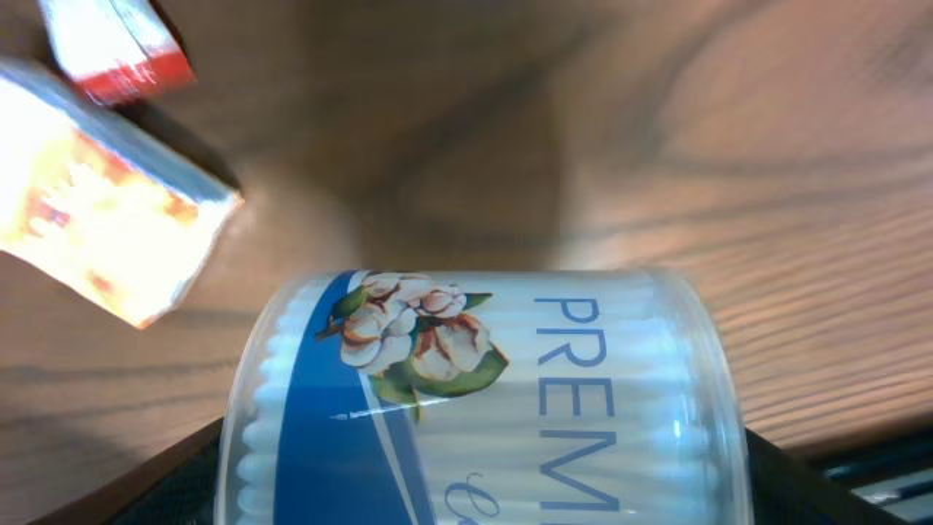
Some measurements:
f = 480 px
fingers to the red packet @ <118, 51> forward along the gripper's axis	3.6in
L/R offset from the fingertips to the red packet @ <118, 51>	4.3in left
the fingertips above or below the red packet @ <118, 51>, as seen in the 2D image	below
